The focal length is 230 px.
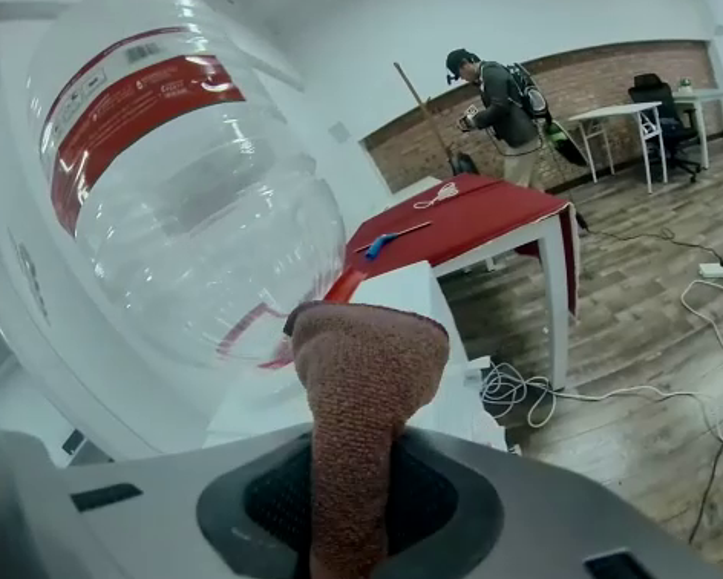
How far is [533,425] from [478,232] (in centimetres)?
76.5

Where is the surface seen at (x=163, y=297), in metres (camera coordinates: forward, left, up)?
(0.126, 0.133, -0.003)

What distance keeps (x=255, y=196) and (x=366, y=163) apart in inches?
97.97

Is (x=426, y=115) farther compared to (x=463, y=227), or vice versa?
(x=426, y=115)

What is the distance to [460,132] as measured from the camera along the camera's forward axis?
2052mm

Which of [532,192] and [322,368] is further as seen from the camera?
[532,192]

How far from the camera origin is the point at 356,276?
0.228 metres

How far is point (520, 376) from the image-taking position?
0.875 m

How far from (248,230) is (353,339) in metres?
0.110

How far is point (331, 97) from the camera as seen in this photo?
1912 millimetres

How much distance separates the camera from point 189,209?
12.1cm

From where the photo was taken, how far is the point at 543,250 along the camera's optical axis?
0.519 meters

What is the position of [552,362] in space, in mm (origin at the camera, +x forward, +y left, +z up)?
(683, -700, -252)

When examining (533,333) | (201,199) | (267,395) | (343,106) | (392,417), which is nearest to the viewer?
(392,417)

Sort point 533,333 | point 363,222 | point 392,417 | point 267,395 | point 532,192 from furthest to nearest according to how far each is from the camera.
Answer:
1. point 363,222
2. point 533,333
3. point 532,192
4. point 267,395
5. point 392,417

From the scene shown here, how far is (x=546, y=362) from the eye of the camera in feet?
2.785

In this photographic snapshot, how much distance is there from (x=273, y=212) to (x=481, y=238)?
497 millimetres

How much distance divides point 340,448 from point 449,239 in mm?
602

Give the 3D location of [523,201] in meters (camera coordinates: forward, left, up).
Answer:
(0.546, -0.439, 0.247)

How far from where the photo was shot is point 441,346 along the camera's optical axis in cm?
9.7

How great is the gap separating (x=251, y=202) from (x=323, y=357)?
0.397 feet

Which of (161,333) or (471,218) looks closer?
(161,333)

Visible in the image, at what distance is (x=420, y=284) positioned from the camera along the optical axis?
0.259 m
